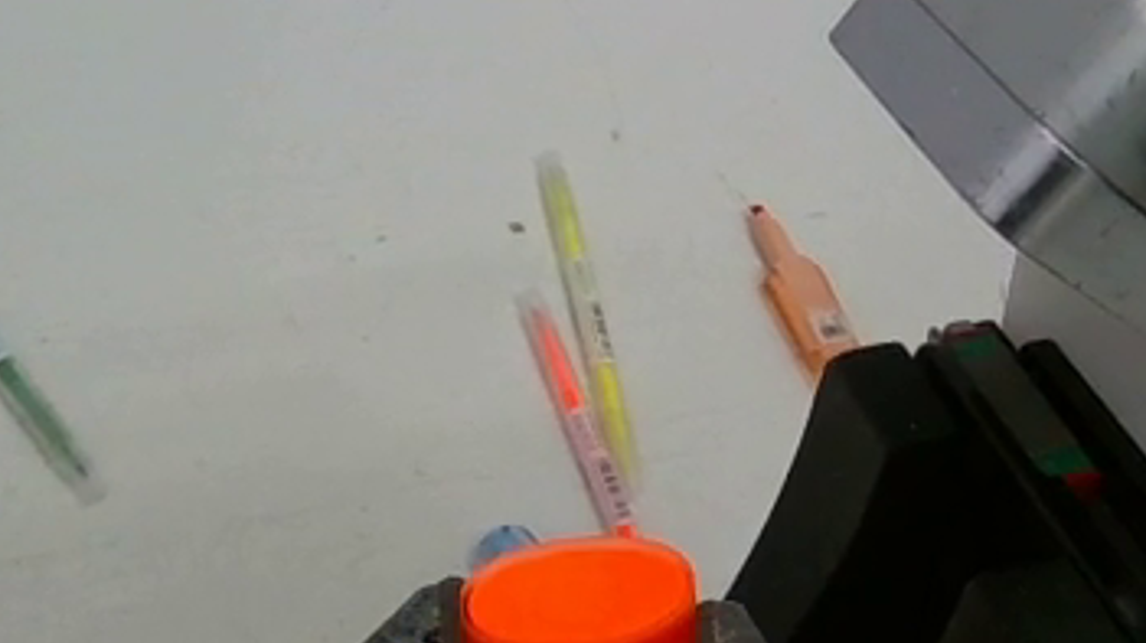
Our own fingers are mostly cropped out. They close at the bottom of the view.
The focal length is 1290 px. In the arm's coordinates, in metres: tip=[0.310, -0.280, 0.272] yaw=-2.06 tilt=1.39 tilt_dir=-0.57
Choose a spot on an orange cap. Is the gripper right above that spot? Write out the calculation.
Orange cap: at (579, 621)
Where the gripper would land: (585, 629)
Gap right in the picture ≈ -0.005 m
Gap up in the picture ≈ -0.005 m
Picture right, in the arm's axes = (cos(yaw), sin(yaw)) = (cos(-2.06), sin(-2.06)) = (-0.470, -0.883)
Picture up, in the arm's axes = (-sin(yaw), cos(yaw)) = (0.883, -0.470)
Move = gap right * picture right + gap up * picture up = -0.005 * (-0.470, -0.883) + (-0.005) * (0.883, -0.470) = (-0.002, 0.007) m
New position = tip + move = (0.310, -0.280) + (-0.002, 0.007) = (0.308, -0.273) m
Distance to move = sqrt((-0.002)^2 + 0.007^2) = 0.007 m
Lined up (within 0.02 m)? 0.007 < 0.02, so yes
